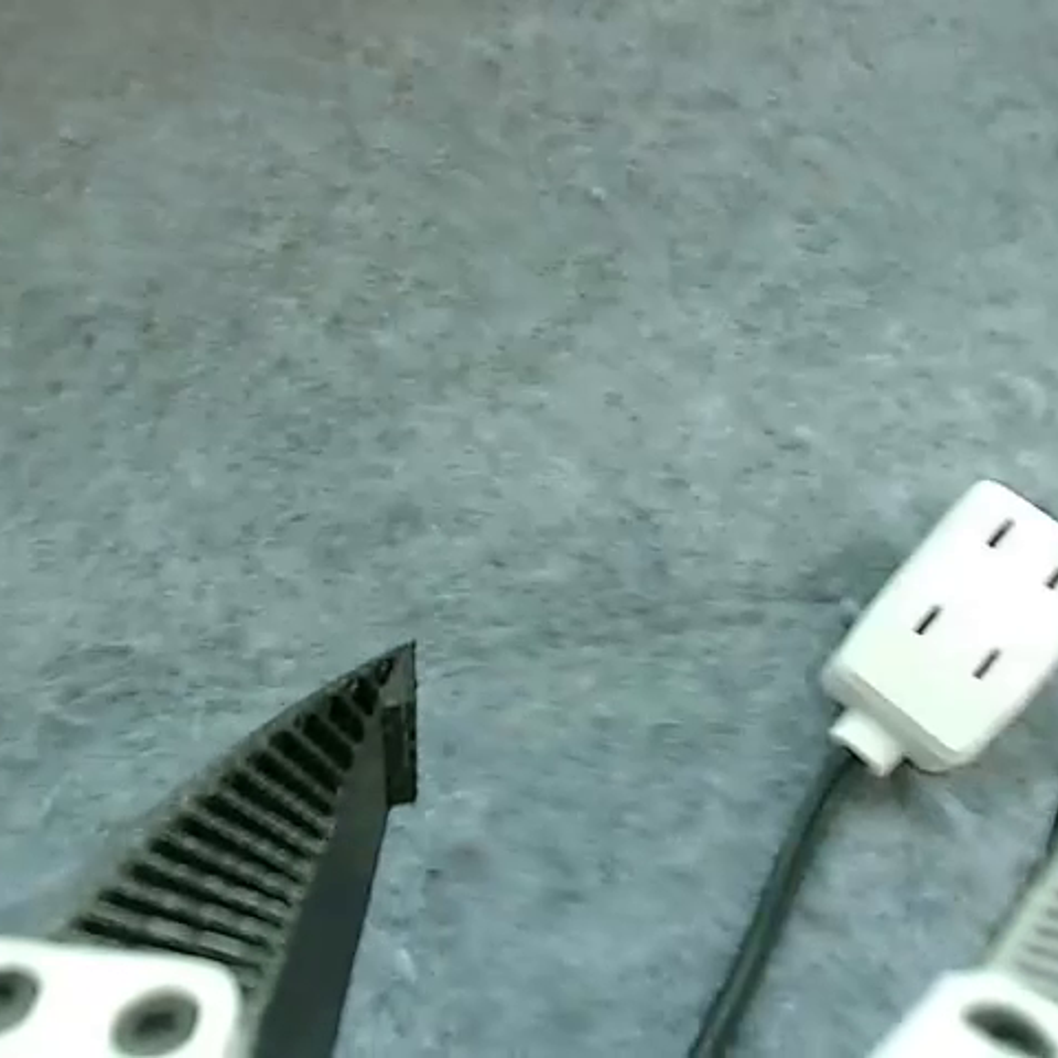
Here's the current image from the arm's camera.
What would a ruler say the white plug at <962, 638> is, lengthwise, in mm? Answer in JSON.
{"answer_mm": 57}
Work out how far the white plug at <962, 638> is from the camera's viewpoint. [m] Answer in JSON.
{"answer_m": 0.181}
